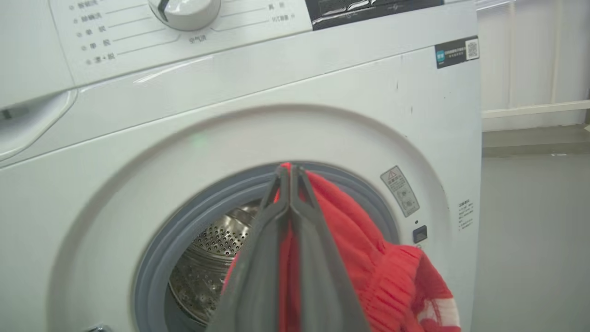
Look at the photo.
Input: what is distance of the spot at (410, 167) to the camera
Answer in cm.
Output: 28.6 cm
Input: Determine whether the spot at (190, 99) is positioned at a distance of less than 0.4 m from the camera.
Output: Yes
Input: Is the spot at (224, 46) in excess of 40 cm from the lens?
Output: No
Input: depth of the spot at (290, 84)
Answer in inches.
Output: 8.2 in
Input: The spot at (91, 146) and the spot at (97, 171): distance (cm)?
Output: 2.2 cm
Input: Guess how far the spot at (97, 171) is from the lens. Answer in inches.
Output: 7.5 in
